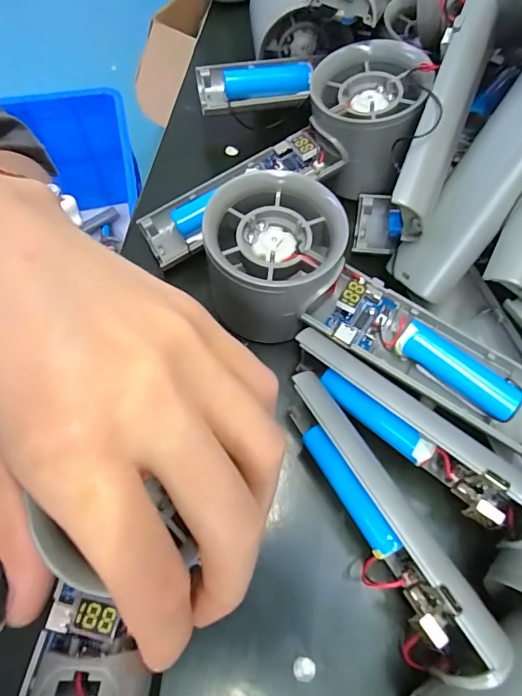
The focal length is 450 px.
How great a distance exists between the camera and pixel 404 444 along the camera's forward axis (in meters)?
0.172

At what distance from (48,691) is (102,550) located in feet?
0.189

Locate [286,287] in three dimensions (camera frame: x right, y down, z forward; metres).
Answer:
(0.010, -0.023, 0.164)

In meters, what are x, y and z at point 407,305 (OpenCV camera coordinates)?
(0.063, -0.018, 0.190)

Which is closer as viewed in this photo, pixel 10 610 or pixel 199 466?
pixel 199 466

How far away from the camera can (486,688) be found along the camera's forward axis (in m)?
0.128

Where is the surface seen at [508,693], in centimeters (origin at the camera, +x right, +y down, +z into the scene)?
(6.7, 9.4, 12.5)

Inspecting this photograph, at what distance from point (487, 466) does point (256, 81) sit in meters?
0.225

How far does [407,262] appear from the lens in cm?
20.3

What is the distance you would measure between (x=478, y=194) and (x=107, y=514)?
0.182m

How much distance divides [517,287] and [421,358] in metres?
0.047

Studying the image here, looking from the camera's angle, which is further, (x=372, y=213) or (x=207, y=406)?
(x=372, y=213)

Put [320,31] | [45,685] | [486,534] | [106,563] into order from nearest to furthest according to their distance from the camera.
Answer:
[106,563] → [45,685] → [486,534] → [320,31]

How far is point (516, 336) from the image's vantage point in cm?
20.3

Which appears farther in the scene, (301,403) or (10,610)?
(301,403)

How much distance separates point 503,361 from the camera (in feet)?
0.594

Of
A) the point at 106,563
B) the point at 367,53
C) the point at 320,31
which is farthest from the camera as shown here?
the point at 320,31

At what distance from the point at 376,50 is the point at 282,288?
148 millimetres

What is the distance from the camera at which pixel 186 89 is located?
0.270m

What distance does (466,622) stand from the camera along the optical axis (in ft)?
0.441

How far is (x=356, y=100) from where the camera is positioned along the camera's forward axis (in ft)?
0.713

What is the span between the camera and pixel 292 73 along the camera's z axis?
0.241 metres

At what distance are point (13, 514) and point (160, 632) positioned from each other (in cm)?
5.4
